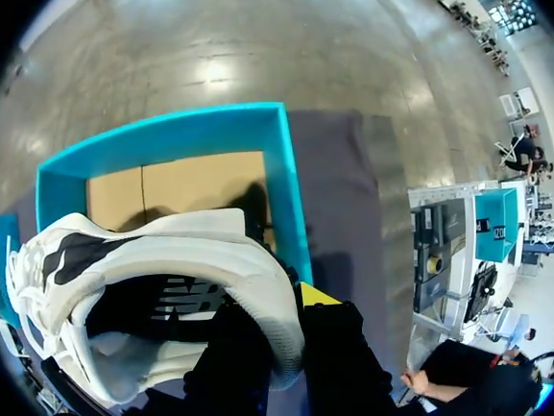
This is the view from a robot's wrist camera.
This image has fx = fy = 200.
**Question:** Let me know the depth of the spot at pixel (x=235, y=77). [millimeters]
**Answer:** Roughly 1104 mm

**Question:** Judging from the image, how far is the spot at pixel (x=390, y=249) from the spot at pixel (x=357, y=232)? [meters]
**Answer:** Roughly 0.103 m

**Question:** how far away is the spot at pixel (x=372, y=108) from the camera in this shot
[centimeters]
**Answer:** Roughly 130.1 cm

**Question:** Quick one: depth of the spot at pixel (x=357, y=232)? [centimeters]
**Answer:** Roughly 35.8 cm

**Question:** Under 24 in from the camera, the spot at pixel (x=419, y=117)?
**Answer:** No

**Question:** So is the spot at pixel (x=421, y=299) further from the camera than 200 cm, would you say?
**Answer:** No

